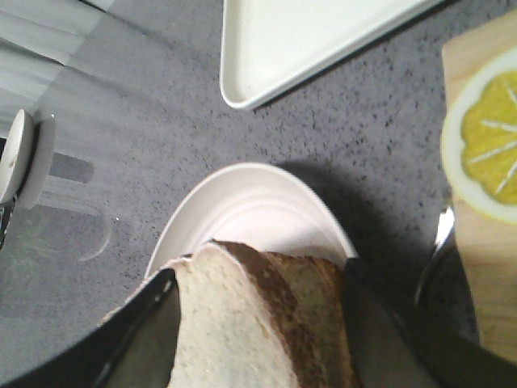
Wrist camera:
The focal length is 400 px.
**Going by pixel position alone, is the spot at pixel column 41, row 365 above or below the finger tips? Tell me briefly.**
In the 2D image, the spot at pixel column 41, row 365 is below the finger tips.

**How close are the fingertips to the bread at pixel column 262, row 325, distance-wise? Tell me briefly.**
1.1 inches.

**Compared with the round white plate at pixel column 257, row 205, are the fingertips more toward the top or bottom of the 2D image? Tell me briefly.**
The fingertips are nearer the bottom of the 2D image than the round white plate at pixel column 257, row 205.

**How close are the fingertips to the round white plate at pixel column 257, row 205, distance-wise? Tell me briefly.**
4.1 inches.

